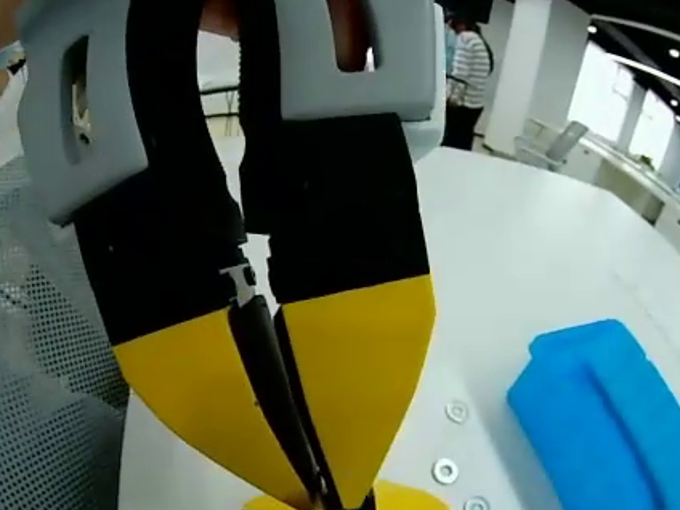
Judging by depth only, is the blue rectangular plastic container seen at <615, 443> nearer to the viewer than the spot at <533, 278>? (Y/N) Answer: Y.
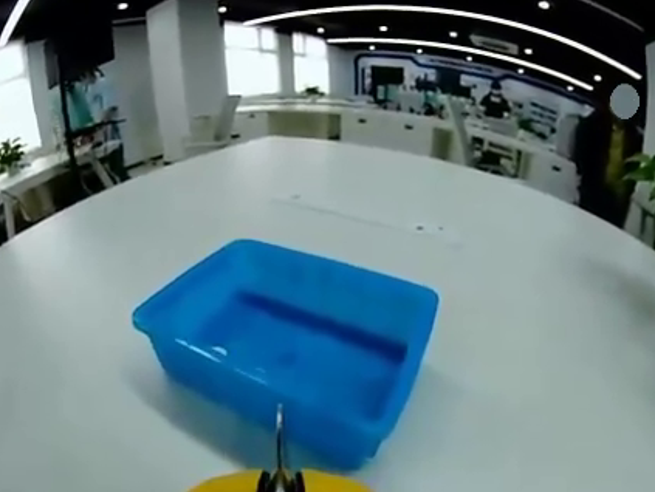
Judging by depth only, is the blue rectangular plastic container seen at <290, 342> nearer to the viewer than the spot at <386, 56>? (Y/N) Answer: Y.
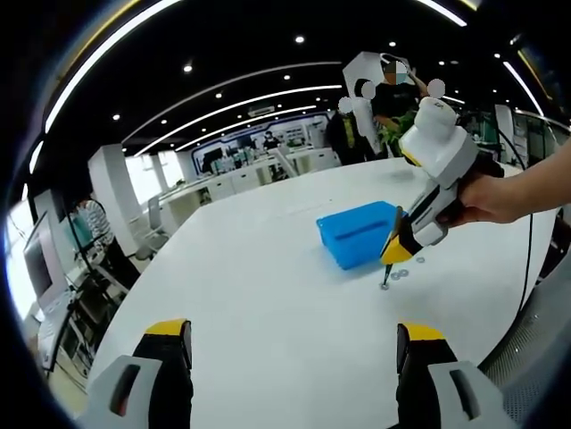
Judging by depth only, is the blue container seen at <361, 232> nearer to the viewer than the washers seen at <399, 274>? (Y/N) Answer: N.
